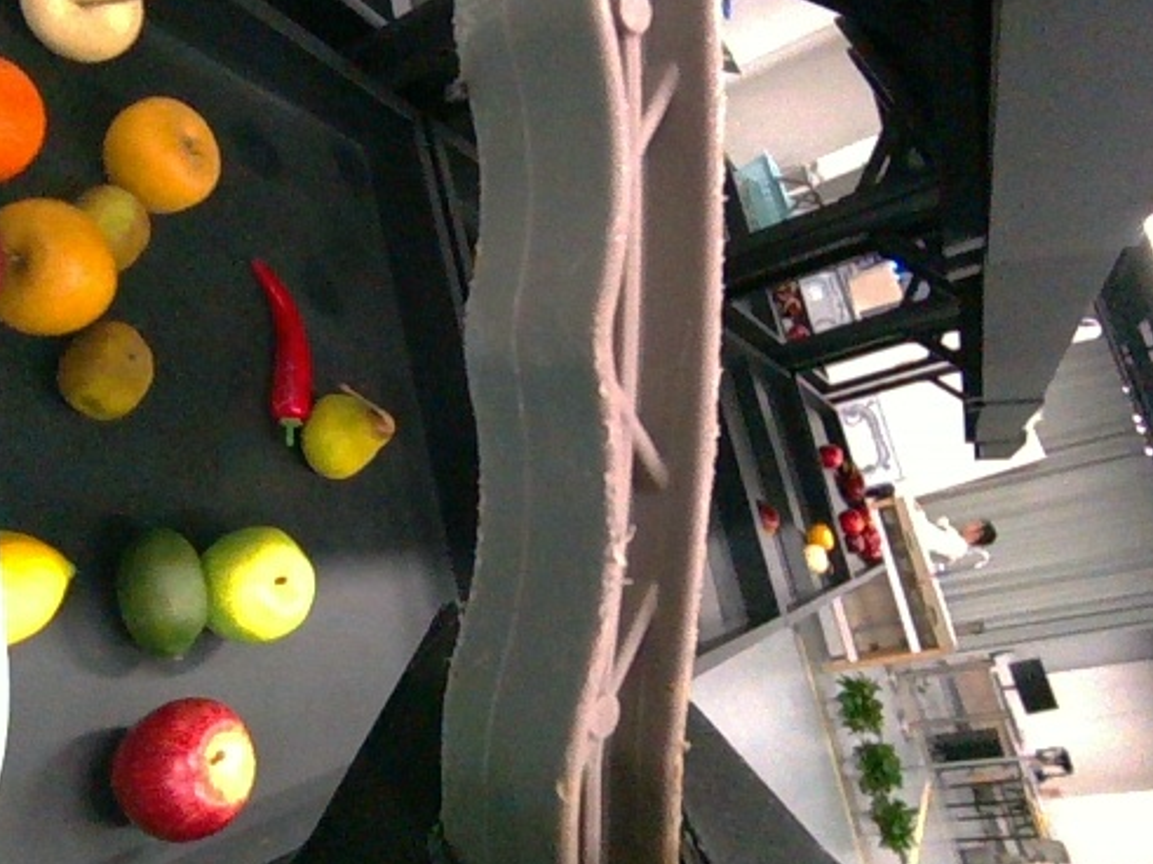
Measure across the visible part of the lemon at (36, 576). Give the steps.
Real size ≈ 4.8 cm
Edge pixels: (32, 535), (42, 628)
Apparent size = √((42 - 32)² + (628 - 535)²) = 94 px
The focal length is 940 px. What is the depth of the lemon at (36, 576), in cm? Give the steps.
Distance = focal length · real size / apparent size = 940 · 4.8 / 94 = 48.0 cm
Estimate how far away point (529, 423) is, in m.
0.065
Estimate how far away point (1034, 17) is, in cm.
37.5
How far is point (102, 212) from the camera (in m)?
0.619
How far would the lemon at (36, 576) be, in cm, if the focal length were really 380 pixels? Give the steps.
Distance = focal length · real size / apparent size = 380 · 4.8 / 94 = 19.4 cm
